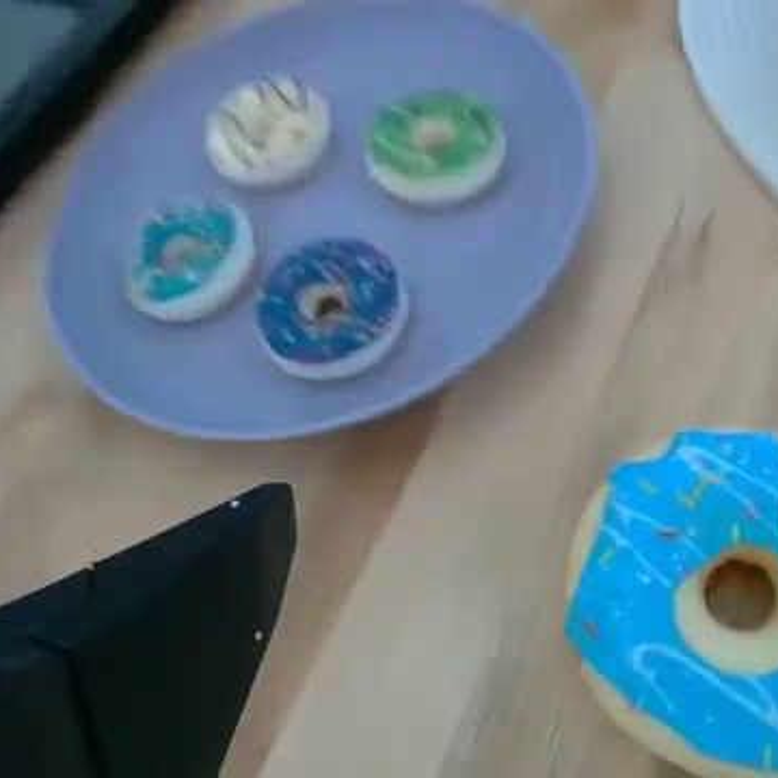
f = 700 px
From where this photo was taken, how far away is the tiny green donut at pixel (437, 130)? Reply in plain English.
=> The scene depth at the tiny green donut at pixel (437, 130) is 9.3 inches.
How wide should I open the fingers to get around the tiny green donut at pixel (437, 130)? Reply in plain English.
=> The real width of the tiny green donut at pixel (437, 130) is roughly 1.7 inches.
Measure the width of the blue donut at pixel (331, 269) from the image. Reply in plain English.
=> Measured across, the blue donut at pixel (331, 269) comes to 1.8 inches.
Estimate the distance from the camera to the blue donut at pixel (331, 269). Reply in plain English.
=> The distance between the lens and the blue donut at pixel (331, 269) is 8.6 inches.
